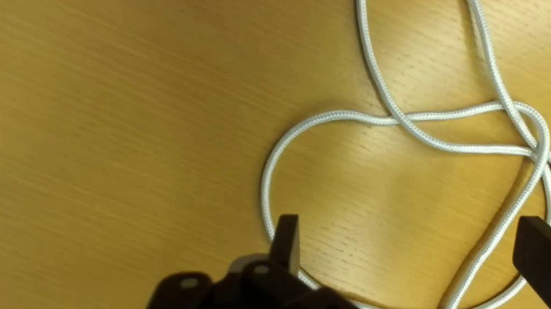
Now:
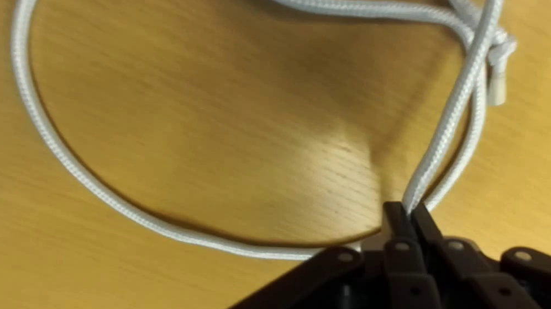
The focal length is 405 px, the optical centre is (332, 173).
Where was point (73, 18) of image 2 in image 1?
[303, 157]
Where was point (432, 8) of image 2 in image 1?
[518, 147]
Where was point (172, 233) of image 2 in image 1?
hidden
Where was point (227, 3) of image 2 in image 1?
[396, 146]
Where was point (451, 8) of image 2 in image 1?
[526, 146]
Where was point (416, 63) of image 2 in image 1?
[508, 178]
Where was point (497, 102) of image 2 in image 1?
out of view
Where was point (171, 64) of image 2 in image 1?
[357, 182]
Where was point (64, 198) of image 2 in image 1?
hidden
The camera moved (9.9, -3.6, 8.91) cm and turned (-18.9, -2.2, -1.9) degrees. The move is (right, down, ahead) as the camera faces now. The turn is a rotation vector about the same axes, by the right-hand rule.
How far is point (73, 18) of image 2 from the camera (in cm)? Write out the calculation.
Same point in image 1: (303, 157)
Lens distortion: small
With the camera's turn undone = (303, 157) rotated by (18.9, 2.2, 1.9) degrees = (320, 16)
Disparity in x = 320 - 73 = 247 px
Pixels from centre = 320 - 332 = -12 px
Depth = (focal length * move right - pixels from centre * move ahead) / disparity = (405 * 9.9 - (-12) * 8.91) / 247 = (4009.5 - (-106.92)) / 247 = 4116.42 / 247 = 16.7 cm
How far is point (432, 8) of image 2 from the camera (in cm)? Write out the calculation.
Same point in image 1: (518, 147)
Lens distortion: small
With the camera's turn undone = (518, 147) rotated by (18.9, 2.2, 1.9) degrees = (556, 10)
Disparity in x = 556 - 432 = 124 px
Pixels from centre = 556 - 332 = 224 px
Depth = (focal length * move right - pixels from centre * move ahead) / disparity = (405 * 9.9 - 224 * 8.91) / 124 = (4009.5 - 1995.84) / 124 = 2013.66 / 124 = 16.2 cm
